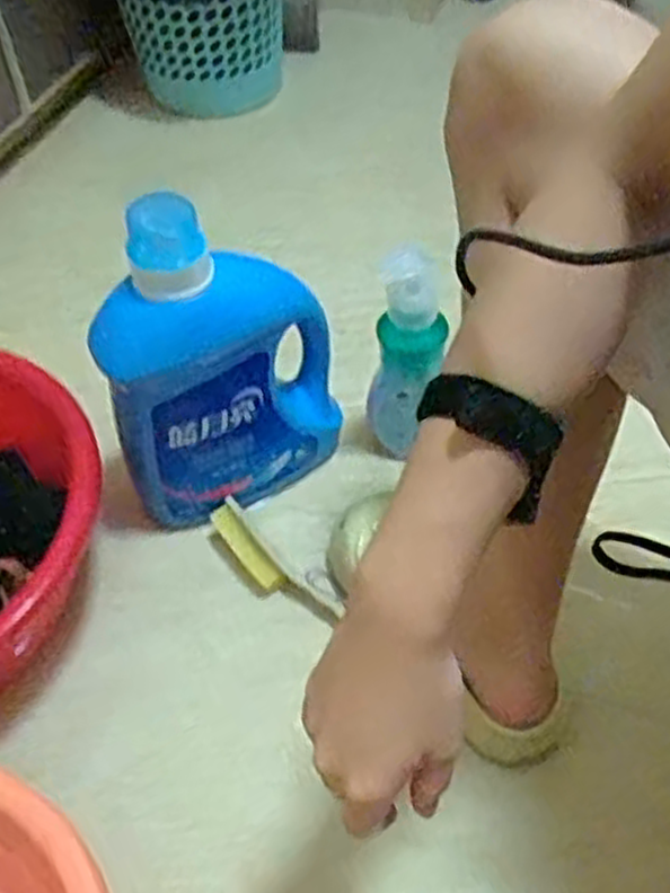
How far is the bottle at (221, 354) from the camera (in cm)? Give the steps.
Opposite edges: (153, 191), (253, 503)
Real size ≈ 27.3 cm
Size in the image = √((253 - 153)² + (503 - 191)²) = 328 px
Focal length ≈ 900 px
Distance from the camera = focal length · real size / size in the image = 900 · 27.3 / 328 = 74.9 cm
